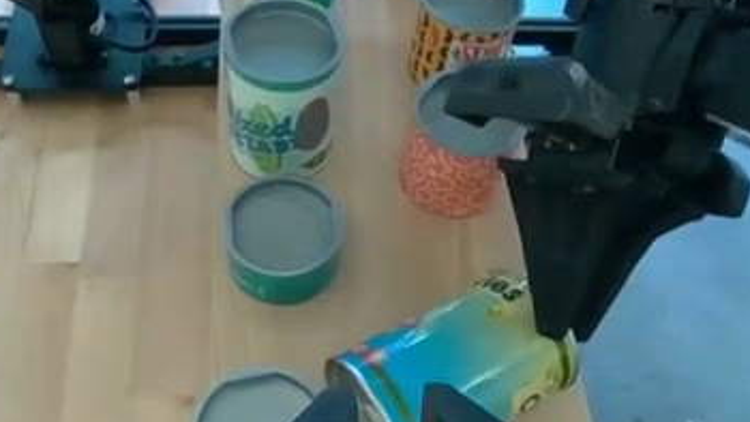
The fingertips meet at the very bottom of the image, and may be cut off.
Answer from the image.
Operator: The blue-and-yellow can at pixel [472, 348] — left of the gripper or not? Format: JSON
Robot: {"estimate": false}
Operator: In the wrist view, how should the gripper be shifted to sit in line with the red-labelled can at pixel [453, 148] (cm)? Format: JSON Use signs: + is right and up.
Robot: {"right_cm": 6.1, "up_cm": 0.0}
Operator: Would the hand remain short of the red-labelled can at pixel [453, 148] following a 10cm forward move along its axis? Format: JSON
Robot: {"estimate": true}
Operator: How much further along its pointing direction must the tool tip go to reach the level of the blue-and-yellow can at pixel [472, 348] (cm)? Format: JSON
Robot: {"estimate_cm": 18.7}
